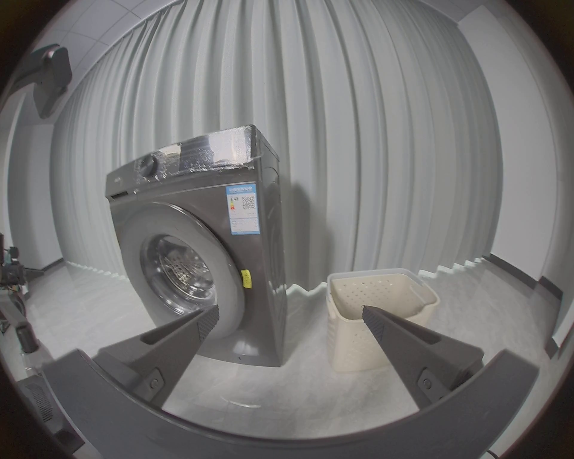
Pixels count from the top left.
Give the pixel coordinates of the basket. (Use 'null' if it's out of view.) column 353, row 339
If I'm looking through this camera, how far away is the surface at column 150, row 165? 30.0 centimetres
